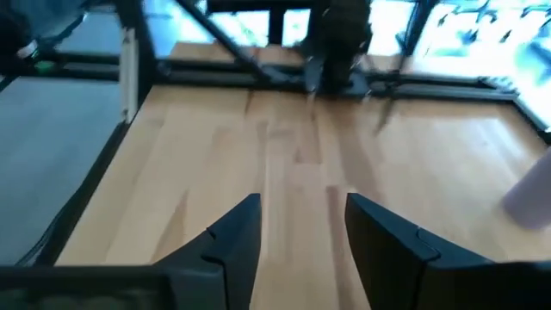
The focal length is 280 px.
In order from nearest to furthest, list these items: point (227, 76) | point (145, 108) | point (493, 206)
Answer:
point (493, 206) → point (145, 108) → point (227, 76)

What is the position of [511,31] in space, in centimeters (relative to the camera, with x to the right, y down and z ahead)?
(246.5, -131.6, 295.2)

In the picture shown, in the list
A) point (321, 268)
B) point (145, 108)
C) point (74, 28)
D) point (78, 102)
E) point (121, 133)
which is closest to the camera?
point (321, 268)

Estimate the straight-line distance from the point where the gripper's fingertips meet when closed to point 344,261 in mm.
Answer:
255

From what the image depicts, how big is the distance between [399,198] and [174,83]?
44.8cm

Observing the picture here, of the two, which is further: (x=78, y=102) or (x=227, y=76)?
(x=78, y=102)

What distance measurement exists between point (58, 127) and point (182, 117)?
1561 millimetres

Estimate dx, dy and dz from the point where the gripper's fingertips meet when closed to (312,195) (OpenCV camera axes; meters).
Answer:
(0.033, 0.038, 0.282)

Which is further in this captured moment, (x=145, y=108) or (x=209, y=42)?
(x=209, y=42)

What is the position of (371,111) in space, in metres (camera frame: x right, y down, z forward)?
(0.171, -0.081, 0.528)

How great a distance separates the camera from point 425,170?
435 millimetres

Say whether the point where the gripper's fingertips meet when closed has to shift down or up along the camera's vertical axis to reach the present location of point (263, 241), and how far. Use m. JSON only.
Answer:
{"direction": "down", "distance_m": 0.088}

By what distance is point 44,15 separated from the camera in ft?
7.183

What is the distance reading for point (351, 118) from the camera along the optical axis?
20.08 inches

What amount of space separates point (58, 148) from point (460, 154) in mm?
1797

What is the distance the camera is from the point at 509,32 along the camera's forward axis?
115.09 inches

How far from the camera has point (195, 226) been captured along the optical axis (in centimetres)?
34.6

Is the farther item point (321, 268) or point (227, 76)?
point (227, 76)

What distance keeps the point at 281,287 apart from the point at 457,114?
0.470 metres

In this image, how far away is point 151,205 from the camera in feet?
1.191

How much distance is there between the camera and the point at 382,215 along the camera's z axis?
83mm

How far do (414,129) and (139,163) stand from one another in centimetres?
46.1

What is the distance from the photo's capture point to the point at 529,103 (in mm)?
541

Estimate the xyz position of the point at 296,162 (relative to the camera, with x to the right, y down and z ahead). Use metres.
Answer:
(0.024, 0.012, 0.430)

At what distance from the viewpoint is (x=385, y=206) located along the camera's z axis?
38.6 centimetres

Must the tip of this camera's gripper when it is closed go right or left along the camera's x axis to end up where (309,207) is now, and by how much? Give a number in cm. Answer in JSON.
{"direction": "right", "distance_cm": 2.8}

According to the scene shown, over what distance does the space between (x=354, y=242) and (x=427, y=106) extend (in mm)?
542
